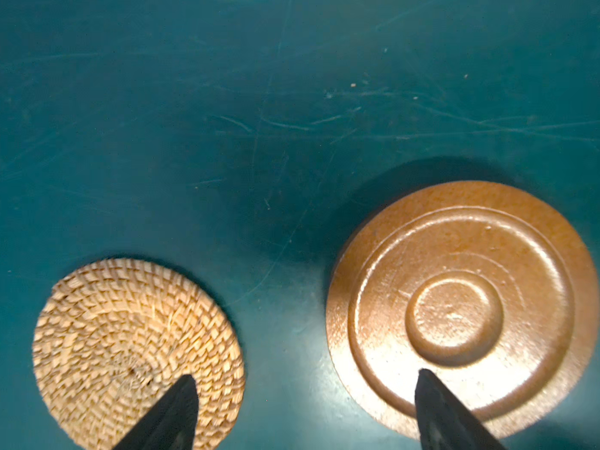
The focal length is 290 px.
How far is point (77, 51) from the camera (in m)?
0.124
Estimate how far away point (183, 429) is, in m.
0.081
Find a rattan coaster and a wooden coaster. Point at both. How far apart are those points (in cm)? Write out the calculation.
Rattan coaster: pixel (129, 336), depth ≈ 14.0 cm
Wooden coaster: pixel (463, 305), depth ≈ 12.3 cm
Gap in the image plane ≈ 15.4 cm
Depth gap = 14.0 - 12.3 = 1.7 cm
Straight-line distance = sqrt(gap in the image plane^2 + depth gap^2) = sqrt(15.4^2 + 1.7^2) = 15.5 cm
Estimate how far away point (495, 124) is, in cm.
11.6
